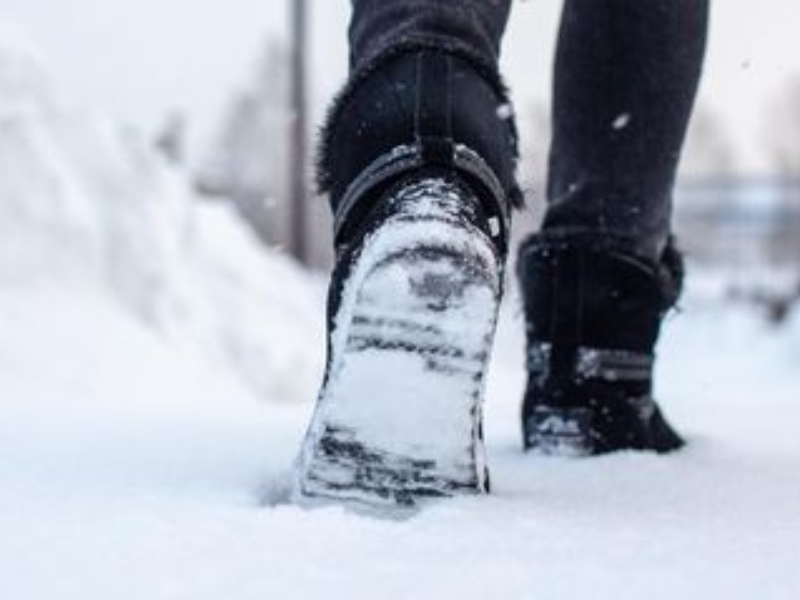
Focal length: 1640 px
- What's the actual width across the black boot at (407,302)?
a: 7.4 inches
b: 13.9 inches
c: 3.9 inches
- c
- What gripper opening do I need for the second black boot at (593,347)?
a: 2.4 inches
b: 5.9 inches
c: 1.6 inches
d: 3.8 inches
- d
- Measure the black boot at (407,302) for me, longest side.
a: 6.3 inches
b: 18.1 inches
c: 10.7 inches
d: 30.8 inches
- c
